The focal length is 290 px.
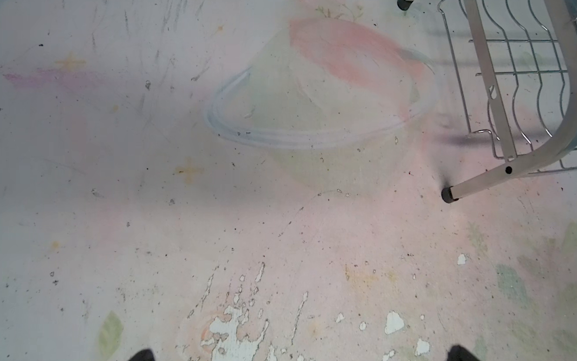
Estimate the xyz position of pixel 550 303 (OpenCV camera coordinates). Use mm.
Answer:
(287, 126, 306)

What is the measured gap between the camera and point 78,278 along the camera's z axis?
23.1 cm

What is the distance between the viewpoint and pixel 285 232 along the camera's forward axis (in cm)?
26.9

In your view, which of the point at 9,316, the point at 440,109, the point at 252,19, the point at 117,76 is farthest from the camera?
the point at 440,109

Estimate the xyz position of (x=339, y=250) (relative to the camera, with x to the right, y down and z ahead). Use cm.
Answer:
(4.8, 6.2, 27.5)

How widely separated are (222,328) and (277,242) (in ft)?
0.26

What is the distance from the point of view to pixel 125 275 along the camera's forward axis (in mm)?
237

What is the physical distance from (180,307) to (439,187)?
0.28 m

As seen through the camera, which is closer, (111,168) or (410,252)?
(111,168)

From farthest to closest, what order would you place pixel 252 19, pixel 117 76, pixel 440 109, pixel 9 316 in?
pixel 440 109 → pixel 252 19 → pixel 117 76 → pixel 9 316

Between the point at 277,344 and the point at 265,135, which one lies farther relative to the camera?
the point at 265,135

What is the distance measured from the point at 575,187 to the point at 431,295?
0.805 feet

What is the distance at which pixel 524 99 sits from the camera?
1.196 feet

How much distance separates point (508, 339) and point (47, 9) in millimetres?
526

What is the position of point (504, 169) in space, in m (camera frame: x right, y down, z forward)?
(0.181, -0.008, 0.238)

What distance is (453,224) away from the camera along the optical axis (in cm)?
30.5

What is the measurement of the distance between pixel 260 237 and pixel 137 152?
0.13 metres

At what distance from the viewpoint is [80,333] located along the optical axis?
0.22 m

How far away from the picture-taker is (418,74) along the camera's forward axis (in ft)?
1.11

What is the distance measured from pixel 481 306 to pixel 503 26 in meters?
0.34

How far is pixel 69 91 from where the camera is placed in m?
0.26

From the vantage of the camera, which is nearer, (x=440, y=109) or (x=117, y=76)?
(x=117, y=76)

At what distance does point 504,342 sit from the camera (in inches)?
11.29
